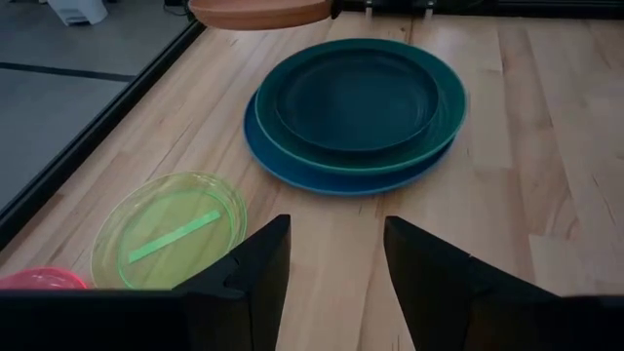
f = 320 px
**Compute the x-y correction (tool frame, no approach) needed to point the gripper at the dark teal plate @ (356, 102). Measure in centimetres.**
4 centimetres right; 1 centimetre up

**Is the blue plate @ (304, 176) less than 50 centimetres from where the fingers end?**
Yes

**How far should the end effector advance along its axis to be level with the dark teal plate @ (356, 102) in centimetres?**
32 centimetres

